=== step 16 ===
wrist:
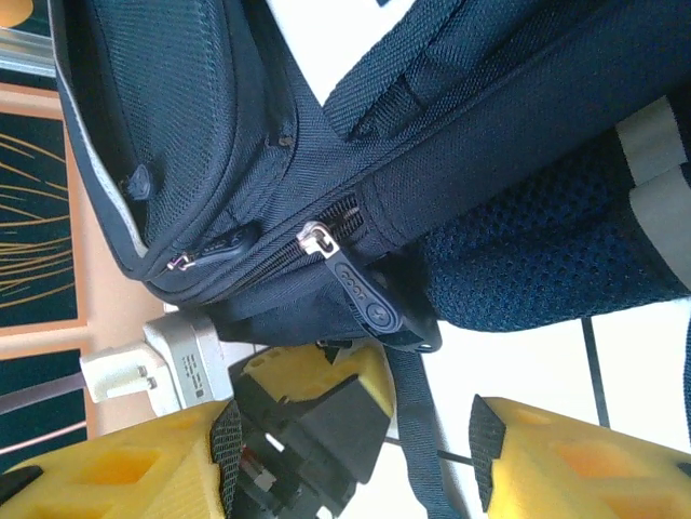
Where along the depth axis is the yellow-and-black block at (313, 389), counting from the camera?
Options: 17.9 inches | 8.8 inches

8.8 inches

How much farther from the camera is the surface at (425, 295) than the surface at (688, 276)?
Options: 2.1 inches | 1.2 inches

2.1 inches

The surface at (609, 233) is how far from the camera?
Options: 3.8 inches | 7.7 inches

3.8 inches

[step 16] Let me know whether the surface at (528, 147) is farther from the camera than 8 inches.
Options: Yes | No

No

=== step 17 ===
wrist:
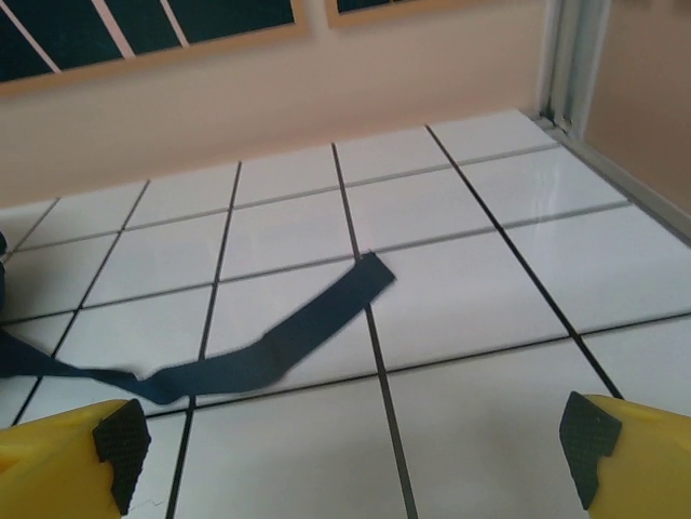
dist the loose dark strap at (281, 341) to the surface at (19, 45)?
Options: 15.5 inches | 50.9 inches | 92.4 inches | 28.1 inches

15.5 inches

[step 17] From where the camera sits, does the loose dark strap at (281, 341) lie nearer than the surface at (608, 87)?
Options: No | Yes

Yes

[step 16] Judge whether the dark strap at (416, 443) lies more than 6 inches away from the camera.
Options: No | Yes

Yes

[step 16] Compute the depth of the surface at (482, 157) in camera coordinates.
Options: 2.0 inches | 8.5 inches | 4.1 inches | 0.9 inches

4.1 inches

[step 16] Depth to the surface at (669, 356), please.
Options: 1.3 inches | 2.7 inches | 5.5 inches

5.5 inches

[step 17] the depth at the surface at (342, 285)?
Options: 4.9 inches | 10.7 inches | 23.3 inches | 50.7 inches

10.7 inches

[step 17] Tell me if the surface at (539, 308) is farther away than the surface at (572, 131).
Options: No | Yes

No

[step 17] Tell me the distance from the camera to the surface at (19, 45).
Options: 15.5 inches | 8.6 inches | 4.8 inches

15.5 inches

